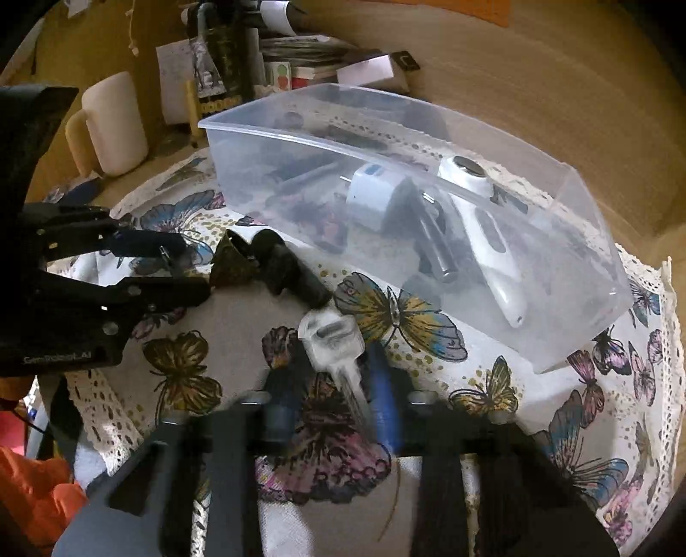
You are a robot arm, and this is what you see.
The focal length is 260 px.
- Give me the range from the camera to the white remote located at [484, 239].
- 9.3 centimetres
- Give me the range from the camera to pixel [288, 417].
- 7.2 centimetres
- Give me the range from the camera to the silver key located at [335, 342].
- 11.7 centimetres
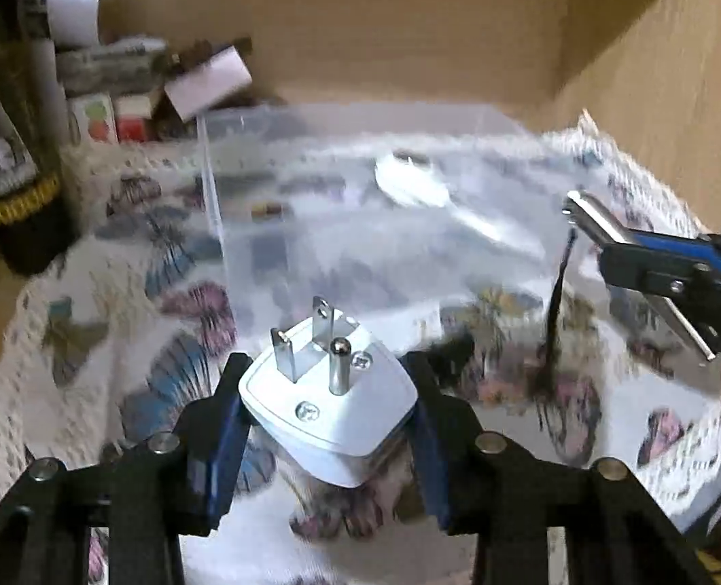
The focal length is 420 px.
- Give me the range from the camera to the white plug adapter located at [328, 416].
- 9.5 centimetres
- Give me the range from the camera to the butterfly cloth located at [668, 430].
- 18.9 centimetres
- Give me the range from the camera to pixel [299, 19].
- 34.9 centimetres
